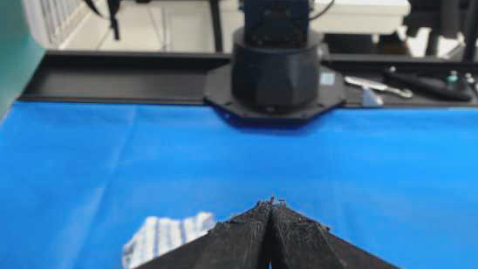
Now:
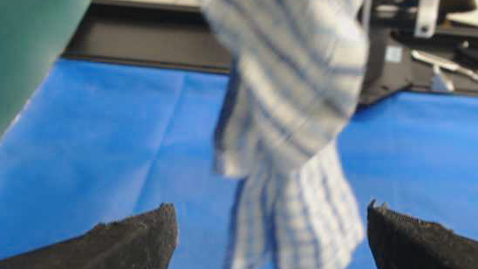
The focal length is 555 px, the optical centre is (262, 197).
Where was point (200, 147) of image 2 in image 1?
[153, 166]
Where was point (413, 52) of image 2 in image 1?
[345, 78]
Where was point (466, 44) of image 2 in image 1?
[393, 68]
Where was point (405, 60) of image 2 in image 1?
[338, 83]
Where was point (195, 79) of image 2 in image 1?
[147, 110]
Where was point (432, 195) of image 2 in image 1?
[367, 190]
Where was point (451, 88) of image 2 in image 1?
[380, 102]
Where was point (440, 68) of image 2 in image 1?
[370, 88]
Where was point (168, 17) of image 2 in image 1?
[119, 62]
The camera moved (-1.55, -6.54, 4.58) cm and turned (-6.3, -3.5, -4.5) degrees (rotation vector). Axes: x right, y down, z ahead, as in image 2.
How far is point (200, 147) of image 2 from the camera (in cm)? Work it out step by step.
Match in image 1: (153, 166)
Lens distortion: small
Without the rotation = (153, 166) rotated by (6.3, 3.5, 4.5) degrees = (192, 98)
Parallax in y = 98 − 147 = -49 px
Pixels from centre = 98 − 197 = -99 px
Depth = (focal length × move down − pixels from centre × move ahead) ÷ parallax = (555 × (-6.54) − (-99) × 4.58) ÷ (-49) = (-3629.7 − (-453.42)) ÷ (-49) = -3176.28 ÷ (-49) = 64.8 cm
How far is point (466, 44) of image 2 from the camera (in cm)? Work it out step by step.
Match in image 1: (393, 68)
Lens distortion: small
Without the rotation = (393, 68) rotated by (6.3, 3.5, 4.5) degrees = (447, 12)
Parallax in y = 12 − 44 = -32 px
Pixels from centre = 12 − 197 = -185 px
Depth = (focal length × move down − pixels from centre × move ahead) ÷ parallax = (555 × (-6.54) − (-185) × 4.58) ÷ (-32) = (-3629.7 − (-847.3)) ÷ (-32) = -2782.4 ÷ (-32) = 87.0 cm
